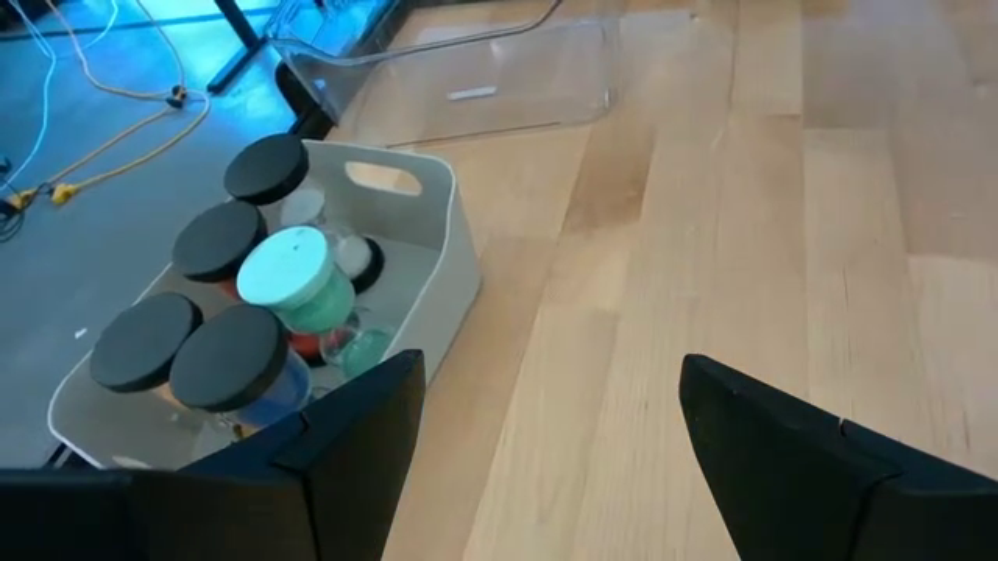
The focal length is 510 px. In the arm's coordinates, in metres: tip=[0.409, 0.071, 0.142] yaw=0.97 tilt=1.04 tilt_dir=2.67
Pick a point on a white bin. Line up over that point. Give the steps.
White bin: at (119, 429)
Where the gripper would land: (598, 533)
Error right in the picture ≈ -0.230 m
Error up in the picture ≈ 0.047 m
Picture right, in the arm's axes = (cos(yaw), sin(yaw)) = (cos(0.97), sin(0.97)) = (0.565, 0.825)
Picture up, in the arm's axes = (-sin(yaw), cos(yaw)) = (-0.825, 0.565)
Move = error right × picture right + error up × picture up = -0.230 × (0.565, 0.825) + 0.047 × (-0.825, 0.565) = (-0.169, -0.163) m
Target = tip + move = (0.409, 0.071) + (-0.169, -0.163) = (0.240, -0.092) m
Length of the move = √((-0.169)² + (-0.163)²) = 0.235 m
Lined up before the move (within 0.02 m)? 0.235 ≥ 0.02, so no
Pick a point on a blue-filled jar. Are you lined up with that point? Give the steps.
Blue-filled jar: at (240, 376)
Where the gripper would land: (598, 533)
Error right in the picture ≈ -0.122 m
Error up in the picture ≈ 0.039 m
Picture right, in the arm's axes = (cos(yaw), sin(yaw)) = (cos(0.97), sin(0.97)) = (0.565, 0.825)
Picture up, in the arm's axes = (-sin(yaw), cos(yaw)) = (-0.825, 0.565)
Move = error right × picture right + error up × picture up = -0.122 × (0.565, 0.825) + 0.039 × (-0.825, 0.565) = (-0.101, -0.079) m
Target = tip + move = (0.409, 0.071) + (-0.101, -0.079) = (0.308, -0.008) m
Length of the move = √((-0.101)² + (-0.079)²) = 0.128 m
Lined up (within 0.02 m)? 0.128 ≥ 0.02, so no
